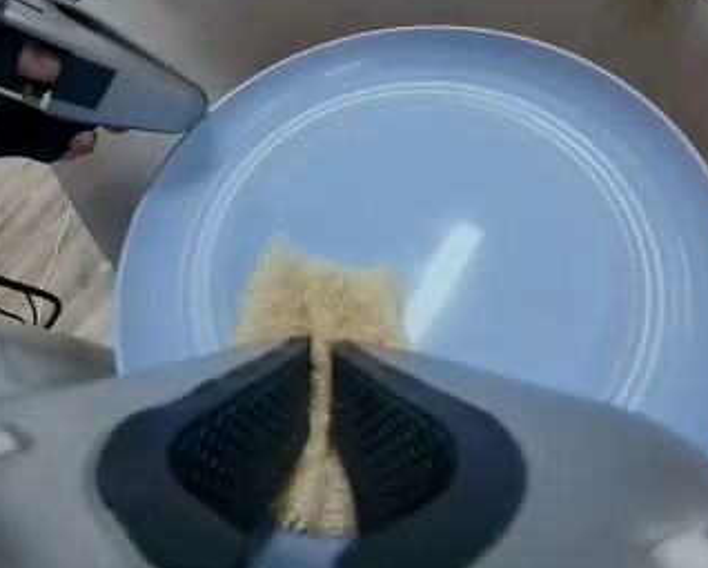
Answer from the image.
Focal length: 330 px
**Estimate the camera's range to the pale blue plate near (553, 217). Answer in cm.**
Somewhere near 14.6 cm.

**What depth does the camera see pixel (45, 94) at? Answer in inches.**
About 3.2 in from the camera.

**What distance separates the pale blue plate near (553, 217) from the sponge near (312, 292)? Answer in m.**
My estimate is 0.113 m.

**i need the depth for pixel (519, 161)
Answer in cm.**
Around 15.7 cm.

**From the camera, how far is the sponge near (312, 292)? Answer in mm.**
Looks like 131 mm.

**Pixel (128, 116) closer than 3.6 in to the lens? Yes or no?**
No.

